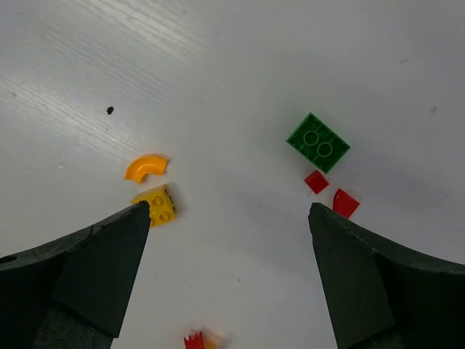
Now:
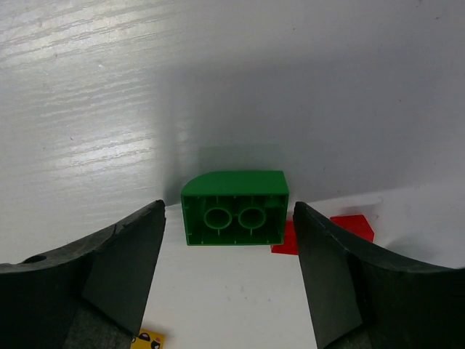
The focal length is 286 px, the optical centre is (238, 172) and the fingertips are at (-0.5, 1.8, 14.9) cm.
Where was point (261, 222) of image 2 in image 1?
[329, 153]
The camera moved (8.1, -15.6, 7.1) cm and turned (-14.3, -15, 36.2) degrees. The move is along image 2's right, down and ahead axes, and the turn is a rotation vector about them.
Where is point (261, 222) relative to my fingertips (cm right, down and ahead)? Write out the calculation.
Match in image 1: (329, 153)
Lens distortion: small
Without the rotation = (329, 153) rotated by (14.3, 15, -36.2) degrees = (366, -12)
Disparity in y = -12 − 222 = -234 px
Pixels from centre = -12 − 172 = -184 px
Depth = (focal length × move down − pixels from centre × move ahead) ÷ disparity = (286 × (-15.6) − (-184) × 7.1) ÷ (-234) = (-4461.6 − (-1306.4)) ÷ (-234) = -3155.2 ÷ (-234) = 13.5 cm
Right of the camera = (x − centre x) × depth ÷ focal length = (261 − 238) × 13.5 ÷ 286 = 1.1 cm
Down from the camera = (y − centre y) × depth ÷ focal length = (222 − 172) × 13.5 ÷ 286 = 2.4 cm
Offset = (right, down, depth) − fingertips = (1.1, 2.4, 13.5) − (-0.5, 1.8, 14.9) = (1.6, 0.6, -1.4) cm
Between the fingers? yes
